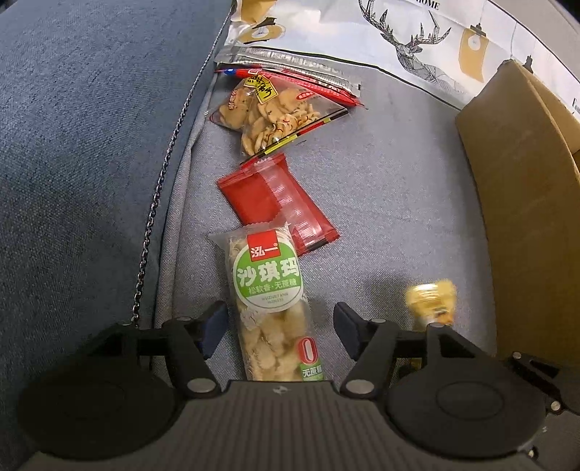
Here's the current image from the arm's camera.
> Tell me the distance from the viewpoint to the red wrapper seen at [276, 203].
7.7 inches.
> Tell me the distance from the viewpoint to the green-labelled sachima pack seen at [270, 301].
5.7 inches.
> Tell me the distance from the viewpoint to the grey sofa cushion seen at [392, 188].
8.9 inches.
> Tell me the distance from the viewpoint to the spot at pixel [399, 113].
10.3 inches.
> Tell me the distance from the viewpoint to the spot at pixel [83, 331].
3.1 inches.
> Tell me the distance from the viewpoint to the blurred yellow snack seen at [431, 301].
5.6 inches.
